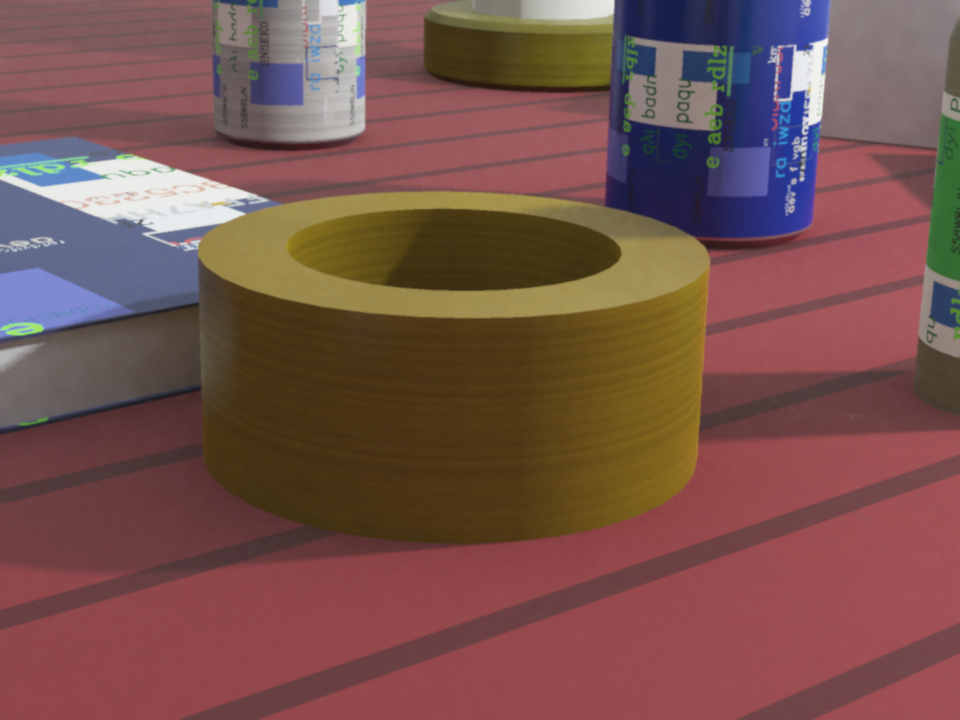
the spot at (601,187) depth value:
69 centimetres
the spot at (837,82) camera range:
79 centimetres
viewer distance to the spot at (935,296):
44 centimetres
